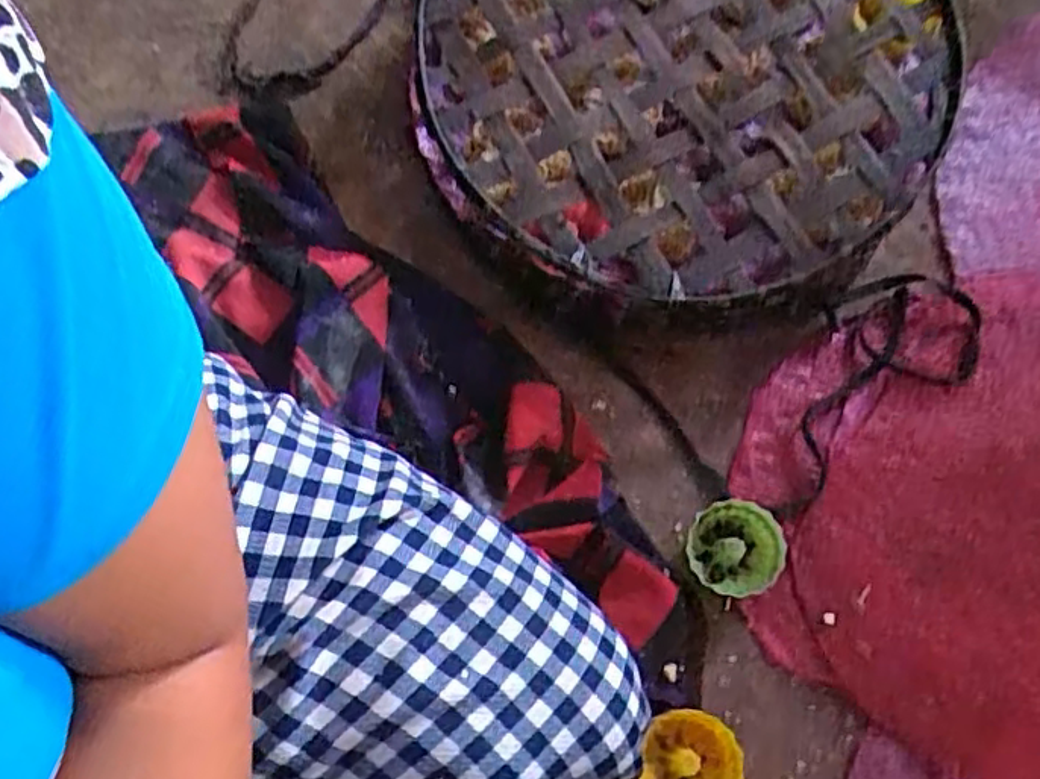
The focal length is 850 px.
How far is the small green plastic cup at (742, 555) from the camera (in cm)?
56.9
